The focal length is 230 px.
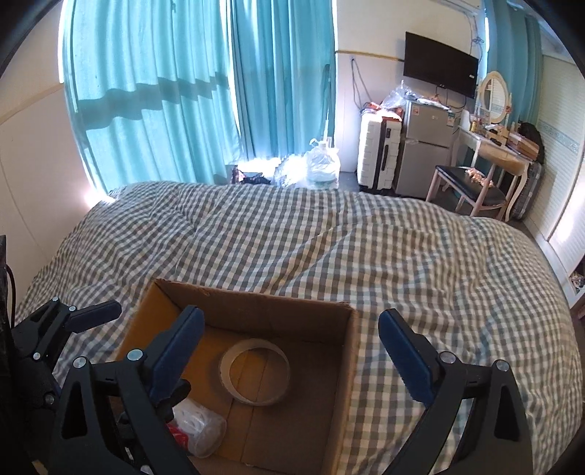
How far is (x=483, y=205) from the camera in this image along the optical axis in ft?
3.134

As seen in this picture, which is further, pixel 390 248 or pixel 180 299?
pixel 390 248

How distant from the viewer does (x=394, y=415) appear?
0.182 metres

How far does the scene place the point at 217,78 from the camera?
1.439m

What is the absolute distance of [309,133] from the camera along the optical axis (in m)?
2.005

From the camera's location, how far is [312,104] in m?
1.807

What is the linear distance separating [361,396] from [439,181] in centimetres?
163.6

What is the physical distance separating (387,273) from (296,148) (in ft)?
6.783

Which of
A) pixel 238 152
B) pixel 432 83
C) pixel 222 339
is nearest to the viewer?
pixel 222 339

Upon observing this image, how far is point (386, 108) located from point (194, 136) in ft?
4.814

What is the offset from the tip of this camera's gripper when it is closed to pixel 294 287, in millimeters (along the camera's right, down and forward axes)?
(2, 24, 197)

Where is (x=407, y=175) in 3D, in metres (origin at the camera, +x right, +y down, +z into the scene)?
(0.939, -0.575, 1.603)

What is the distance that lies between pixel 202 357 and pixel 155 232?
0.299 m

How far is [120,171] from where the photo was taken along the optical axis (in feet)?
2.757

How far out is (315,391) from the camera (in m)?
0.222

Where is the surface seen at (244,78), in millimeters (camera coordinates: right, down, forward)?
(-452, -1561, 1649)

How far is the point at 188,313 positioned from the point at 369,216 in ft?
1.242

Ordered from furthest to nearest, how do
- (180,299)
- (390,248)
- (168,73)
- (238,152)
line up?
(238,152), (168,73), (390,248), (180,299)

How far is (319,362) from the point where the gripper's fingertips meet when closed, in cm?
16.0

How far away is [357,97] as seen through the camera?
1.609 meters

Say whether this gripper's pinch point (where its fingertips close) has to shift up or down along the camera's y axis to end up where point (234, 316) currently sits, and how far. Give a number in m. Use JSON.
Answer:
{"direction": "down", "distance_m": 0.043}

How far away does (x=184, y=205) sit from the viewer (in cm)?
51.0

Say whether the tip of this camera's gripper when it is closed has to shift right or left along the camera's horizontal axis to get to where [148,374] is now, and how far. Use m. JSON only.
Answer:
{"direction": "left", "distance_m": 0.052}

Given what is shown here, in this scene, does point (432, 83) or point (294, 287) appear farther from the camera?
point (432, 83)

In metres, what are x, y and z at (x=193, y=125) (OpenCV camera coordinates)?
(-0.682, -0.825, 1.285)

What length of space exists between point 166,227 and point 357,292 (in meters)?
0.410
